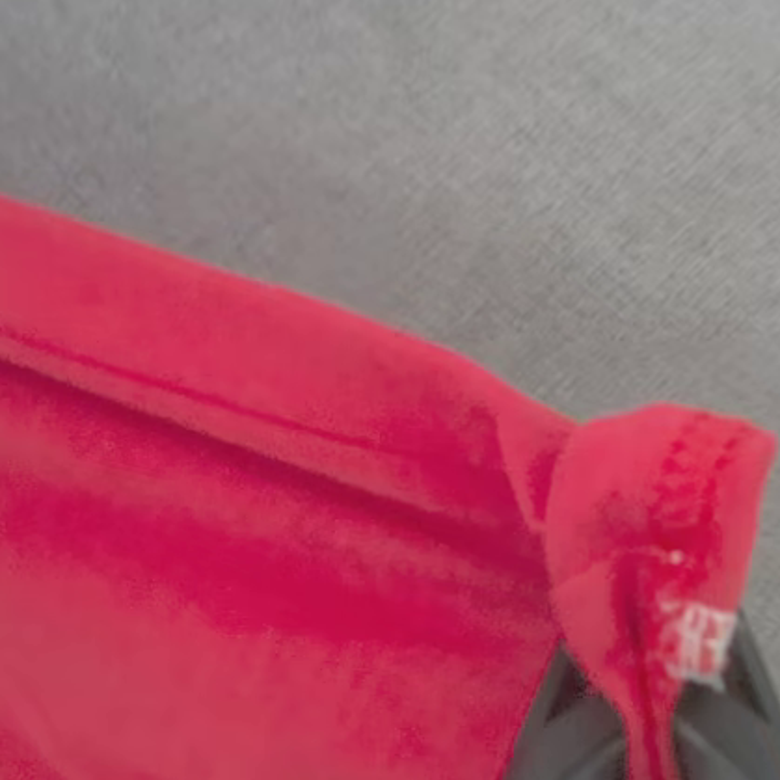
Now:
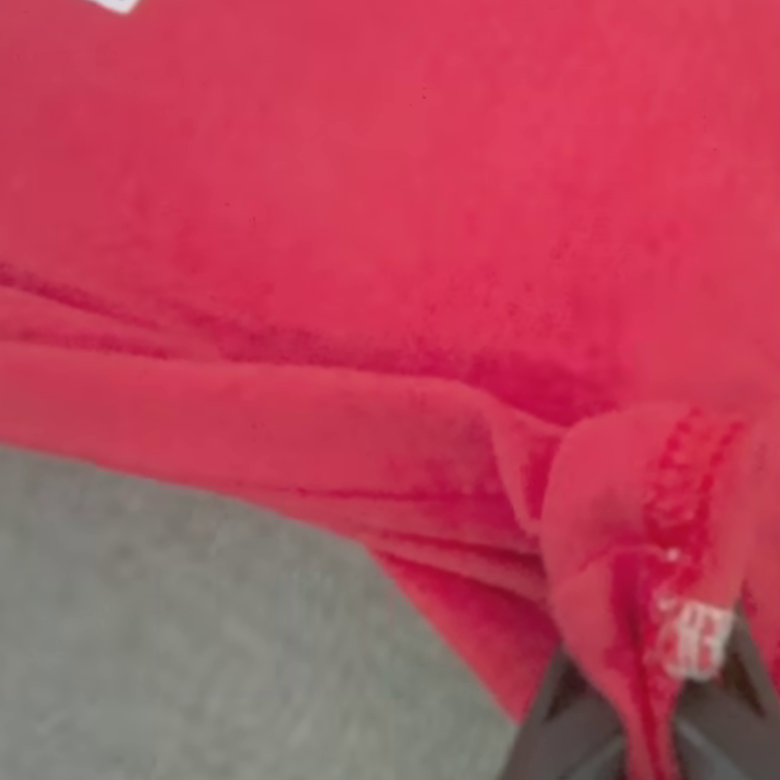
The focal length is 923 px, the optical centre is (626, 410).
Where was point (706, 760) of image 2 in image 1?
on the gripper
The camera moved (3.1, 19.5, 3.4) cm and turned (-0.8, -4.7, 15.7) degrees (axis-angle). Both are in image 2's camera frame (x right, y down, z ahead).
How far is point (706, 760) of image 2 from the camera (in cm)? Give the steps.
In image 1: it moves with the camera, so can't triangulate
Estimated depth ≈ 7.1 cm
